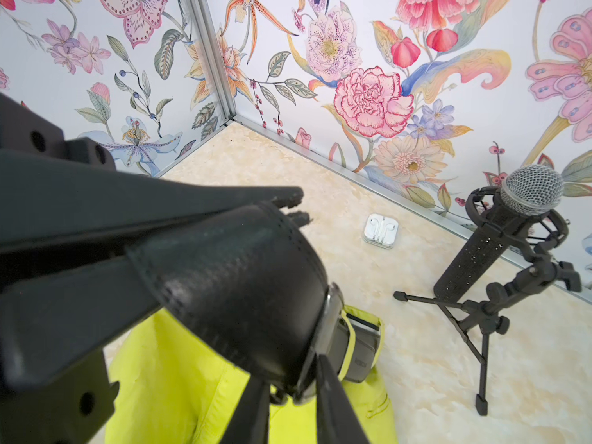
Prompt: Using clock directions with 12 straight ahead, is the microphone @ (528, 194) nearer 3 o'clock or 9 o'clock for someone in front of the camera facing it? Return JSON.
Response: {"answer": "9 o'clock"}

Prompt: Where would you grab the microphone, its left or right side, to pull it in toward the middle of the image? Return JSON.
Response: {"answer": "left"}

